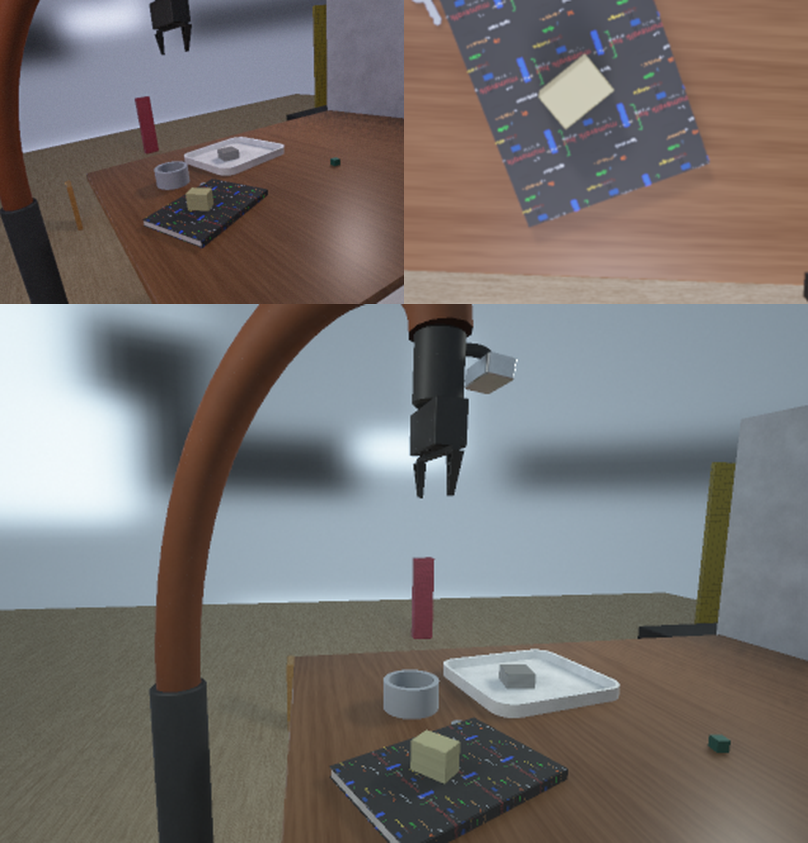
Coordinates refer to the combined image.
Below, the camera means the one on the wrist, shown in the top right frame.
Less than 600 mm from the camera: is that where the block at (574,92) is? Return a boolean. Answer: true
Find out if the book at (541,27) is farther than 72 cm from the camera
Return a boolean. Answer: false
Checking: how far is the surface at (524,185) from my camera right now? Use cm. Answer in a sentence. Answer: The surface at (524,185) lies at roughly 47 cm from the camera.
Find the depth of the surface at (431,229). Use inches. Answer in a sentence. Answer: In this image, the depth of the surface at (431,229) is roughly 19 in.
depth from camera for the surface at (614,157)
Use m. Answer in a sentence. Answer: The range from the camera to the surface at (614,157) is 0.47 m.
